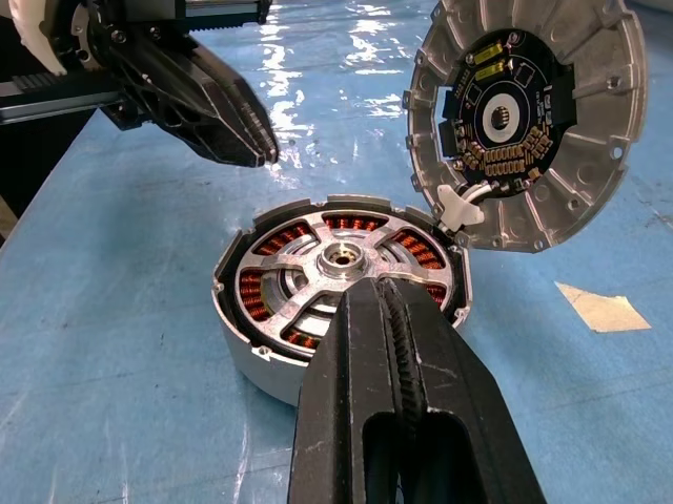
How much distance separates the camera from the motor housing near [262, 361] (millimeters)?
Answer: Approximately 127 millimeters.
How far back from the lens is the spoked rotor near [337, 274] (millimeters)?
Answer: The camera is 149 millimeters from the spoked rotor near [337, 274].
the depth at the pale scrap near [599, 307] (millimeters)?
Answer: 180 millimeters or so.
